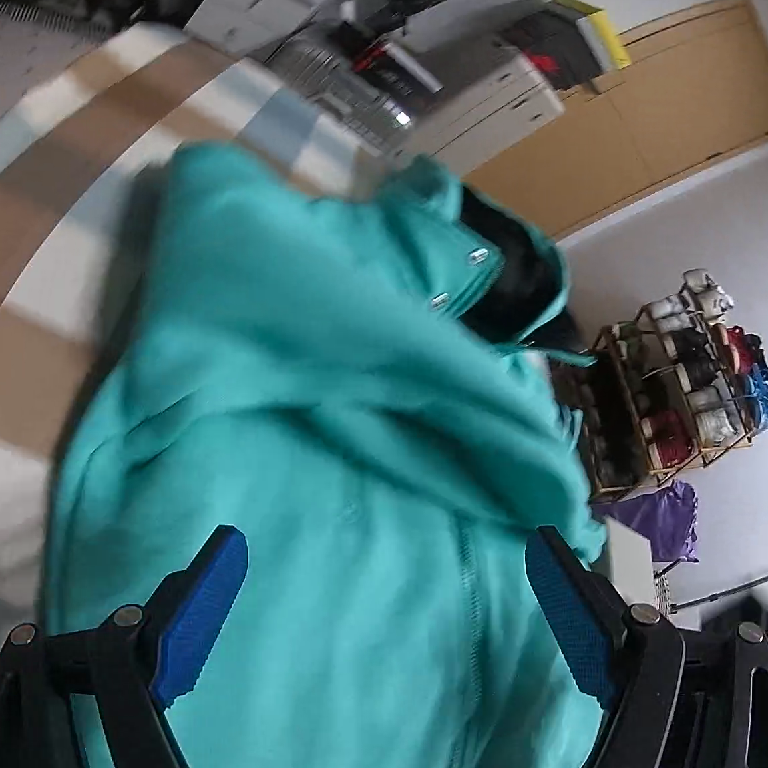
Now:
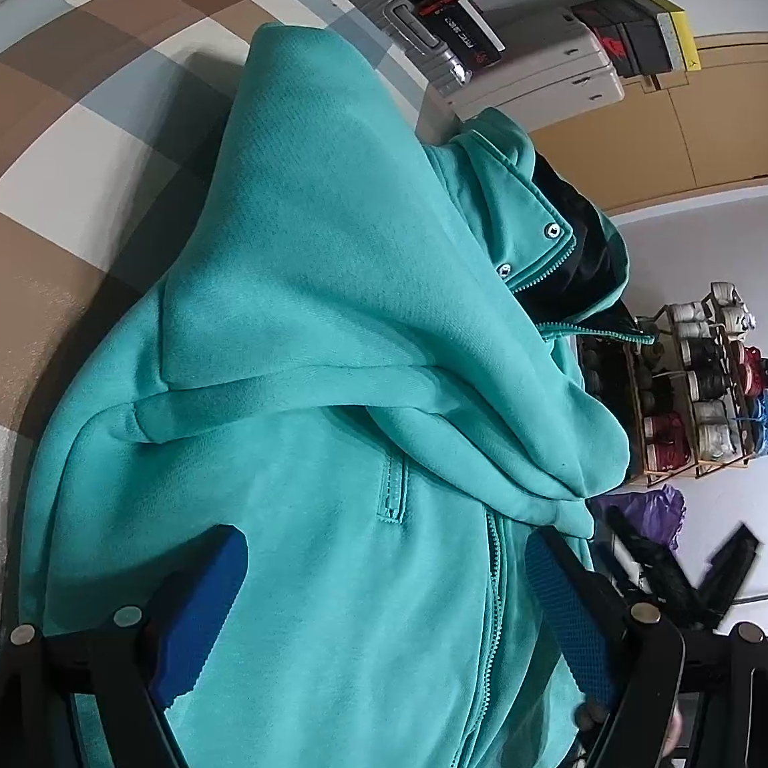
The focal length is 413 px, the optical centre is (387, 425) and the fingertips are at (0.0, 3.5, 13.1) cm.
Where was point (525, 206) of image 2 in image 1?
[446, 241]
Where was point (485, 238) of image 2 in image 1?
[418, 276]
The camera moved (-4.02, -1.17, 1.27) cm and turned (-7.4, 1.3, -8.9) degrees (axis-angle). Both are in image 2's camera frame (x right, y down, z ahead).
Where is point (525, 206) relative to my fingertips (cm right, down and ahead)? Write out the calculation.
Same point in image 1: (446, 241)
Lens distortion: too large to triangulate
Estimated depth ≈ 24.8 cm
Right of the camera ≈ 9.8 cm
Down from the camera ≈ -15.5 cm
From the fingertips = (right, down, depth) - fingertips = (9.8, -15.5, 24.8) - (0.0, 3.5, 13.1) = (9.8, -19.0, 11.7) cm
Is that point where the fingertips would close? no
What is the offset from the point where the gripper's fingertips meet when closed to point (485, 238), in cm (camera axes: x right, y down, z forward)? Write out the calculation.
Same point in image 1: (418, 276)
Lens distortion: too large to triangulate
Estimated depth ≈ 26.1 cm
Right of the camera ≈ 6.9 cm
Down from the camera ≈ -13.1 cm
From the fingertips = (right, down, depth) - fingertips = (6.9, -13.1, 26.1) - (0.0, 3.5, 13.1) = (6.9, -16.6, 13.0) cm
Is that point where the fingertips would close? no
